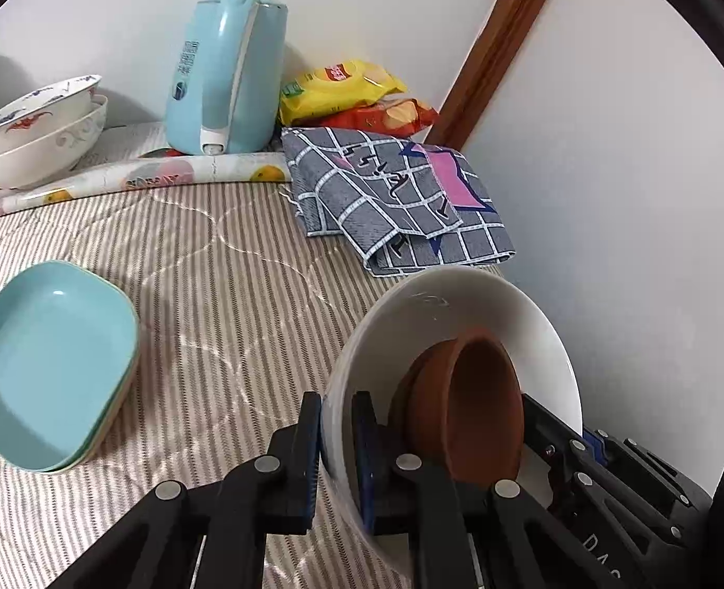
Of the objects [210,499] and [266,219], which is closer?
[210,499]

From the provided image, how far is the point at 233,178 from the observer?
315 mm

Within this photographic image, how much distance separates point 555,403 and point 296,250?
0.250m

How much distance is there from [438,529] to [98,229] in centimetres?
34.1

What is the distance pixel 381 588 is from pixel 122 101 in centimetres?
64.1

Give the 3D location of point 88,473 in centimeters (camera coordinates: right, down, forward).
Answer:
(-17.4, 11.2, 12.5)

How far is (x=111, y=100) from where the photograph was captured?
0.989 ft

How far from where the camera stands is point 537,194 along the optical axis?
1.522ft

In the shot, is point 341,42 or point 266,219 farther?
point 341,42

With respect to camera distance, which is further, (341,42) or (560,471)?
(341,42)

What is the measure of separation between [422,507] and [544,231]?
51.9 cm

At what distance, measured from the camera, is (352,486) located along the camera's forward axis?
8.0cm

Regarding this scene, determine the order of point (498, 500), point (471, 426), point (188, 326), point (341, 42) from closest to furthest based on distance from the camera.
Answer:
1. point (498, 500)
2. point (471, 426)
3. point (188, 326)
4. point (341, 42)

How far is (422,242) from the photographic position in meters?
0.358

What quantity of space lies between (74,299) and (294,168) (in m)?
0.243

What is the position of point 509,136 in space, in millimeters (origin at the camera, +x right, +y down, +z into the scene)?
(270, -288, 489)

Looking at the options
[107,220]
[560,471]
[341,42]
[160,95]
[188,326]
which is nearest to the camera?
[560,471]

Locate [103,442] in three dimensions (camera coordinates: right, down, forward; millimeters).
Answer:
(-167, 94, 142)

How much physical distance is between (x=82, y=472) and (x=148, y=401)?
74 millimetres

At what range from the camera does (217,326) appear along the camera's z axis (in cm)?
22.5

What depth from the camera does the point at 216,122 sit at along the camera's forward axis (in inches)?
10.69

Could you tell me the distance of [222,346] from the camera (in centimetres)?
21.8

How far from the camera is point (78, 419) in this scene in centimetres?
13.1
